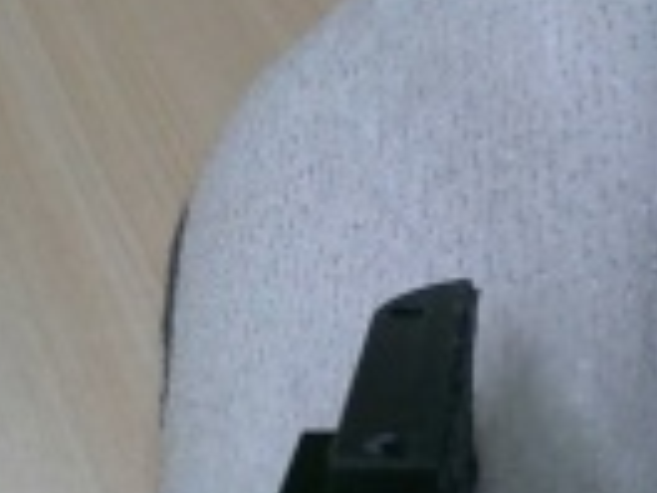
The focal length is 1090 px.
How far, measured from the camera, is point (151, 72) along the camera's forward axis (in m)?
0.20

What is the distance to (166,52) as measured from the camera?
207mm

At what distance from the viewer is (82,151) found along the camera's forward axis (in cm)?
19.9

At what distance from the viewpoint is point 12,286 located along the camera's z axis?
187 millimetres

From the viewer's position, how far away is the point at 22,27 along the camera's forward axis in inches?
8.58

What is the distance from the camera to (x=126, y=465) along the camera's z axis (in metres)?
0.17
